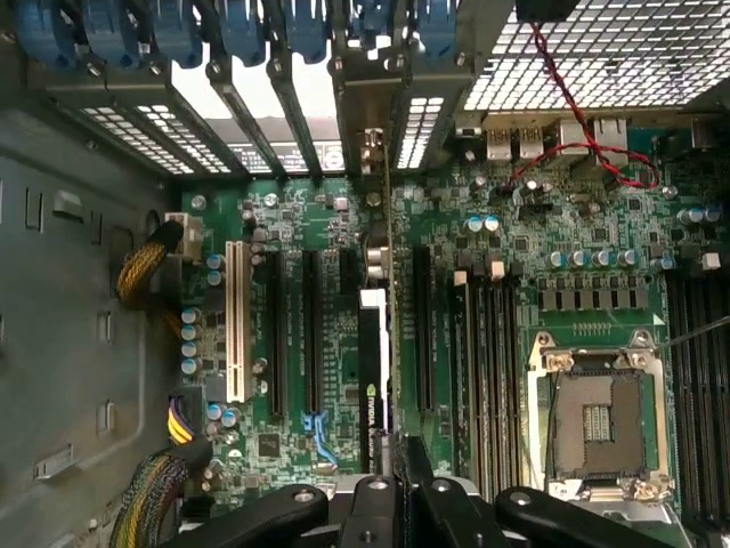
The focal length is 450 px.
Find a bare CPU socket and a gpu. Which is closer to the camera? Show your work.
Bare CPU socket: pixel (599, 417), depth ~ 24.7 cm
Gpu: pixel (373, 359), depth ~ 18.6 cm
Depths: 18.6 < 24.7
Answer: gpu
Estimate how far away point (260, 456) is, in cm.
24.7
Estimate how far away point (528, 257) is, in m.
0.254
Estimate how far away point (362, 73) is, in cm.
15.0
